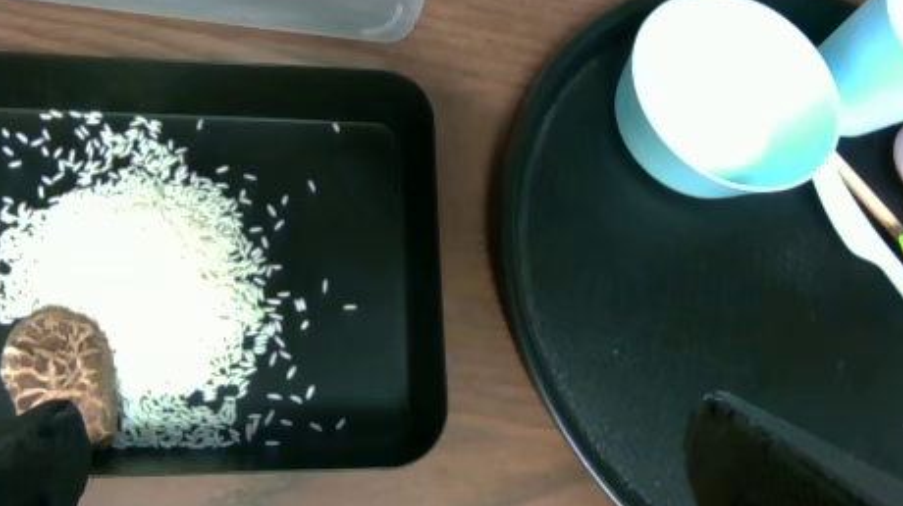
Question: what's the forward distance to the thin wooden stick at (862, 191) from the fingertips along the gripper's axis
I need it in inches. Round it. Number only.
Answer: 11

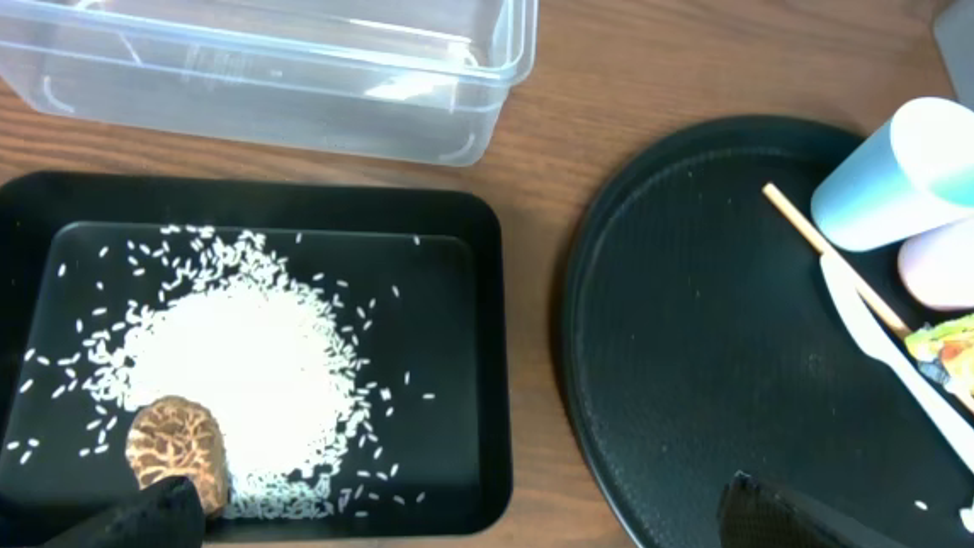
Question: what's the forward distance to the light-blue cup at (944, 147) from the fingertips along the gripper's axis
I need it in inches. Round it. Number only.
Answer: 11

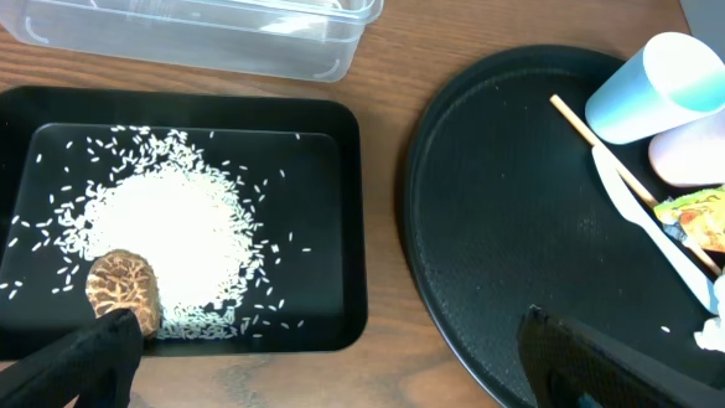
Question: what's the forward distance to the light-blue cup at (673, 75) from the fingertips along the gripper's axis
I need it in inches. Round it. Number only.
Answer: 11

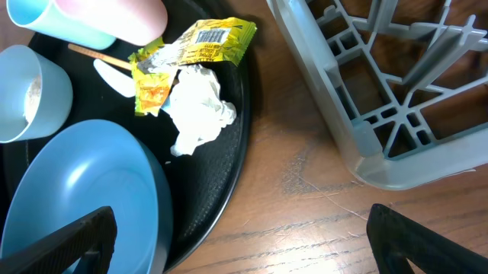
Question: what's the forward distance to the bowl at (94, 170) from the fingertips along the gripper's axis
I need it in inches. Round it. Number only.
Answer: 6

